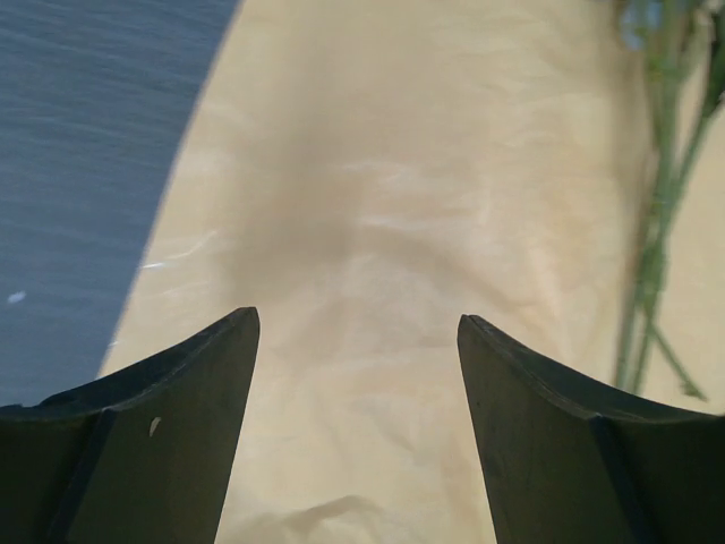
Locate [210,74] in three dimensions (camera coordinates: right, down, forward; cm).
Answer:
(-8.0, -10.2, 22.8)

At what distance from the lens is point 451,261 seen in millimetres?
260

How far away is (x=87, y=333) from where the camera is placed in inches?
9.27

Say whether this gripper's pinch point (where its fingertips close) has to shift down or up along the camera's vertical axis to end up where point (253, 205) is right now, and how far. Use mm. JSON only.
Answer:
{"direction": "up", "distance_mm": 53}

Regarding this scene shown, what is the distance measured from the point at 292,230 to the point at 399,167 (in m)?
0.069

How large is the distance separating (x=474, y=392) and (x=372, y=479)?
0.553ft

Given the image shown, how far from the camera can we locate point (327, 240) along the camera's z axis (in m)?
0.246

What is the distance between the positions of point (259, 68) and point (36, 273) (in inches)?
6.18

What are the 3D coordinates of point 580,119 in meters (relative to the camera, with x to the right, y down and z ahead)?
(0.129, -0.091, 0.262)

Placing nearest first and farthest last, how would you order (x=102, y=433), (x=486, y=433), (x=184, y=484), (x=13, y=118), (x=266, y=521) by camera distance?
1. (x=102, y=433)
2. (x=184, y=484)
3. (x=486, y=433)
4. (x=13, y=118)
5. (x=266, y=521)

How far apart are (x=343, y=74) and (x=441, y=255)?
4.46 inches

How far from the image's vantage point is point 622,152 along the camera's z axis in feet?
0.882

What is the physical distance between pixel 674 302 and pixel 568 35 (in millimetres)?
183

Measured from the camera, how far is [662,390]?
298 mm

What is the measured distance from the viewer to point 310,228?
24.4 cm

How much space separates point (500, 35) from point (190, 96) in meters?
0.173

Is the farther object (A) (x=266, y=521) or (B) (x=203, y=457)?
(A) (x=266, y=521)

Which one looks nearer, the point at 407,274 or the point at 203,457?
the point at 203,457

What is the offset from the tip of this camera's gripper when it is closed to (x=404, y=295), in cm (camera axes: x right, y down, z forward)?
(2.6, -0.4, 10.9)

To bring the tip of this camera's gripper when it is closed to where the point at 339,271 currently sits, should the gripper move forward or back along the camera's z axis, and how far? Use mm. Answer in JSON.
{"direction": "forward", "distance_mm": 101}

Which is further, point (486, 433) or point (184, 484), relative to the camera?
point (486, 433)

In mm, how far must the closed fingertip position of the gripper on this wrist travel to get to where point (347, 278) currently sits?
103

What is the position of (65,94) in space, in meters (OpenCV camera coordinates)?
(-0.149, -0.088, 0.219)

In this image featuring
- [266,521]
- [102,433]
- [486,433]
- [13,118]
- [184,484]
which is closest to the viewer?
[102,433]

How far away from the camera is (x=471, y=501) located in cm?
28.2

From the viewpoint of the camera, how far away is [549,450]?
0.257ft

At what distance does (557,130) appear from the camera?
0.261m
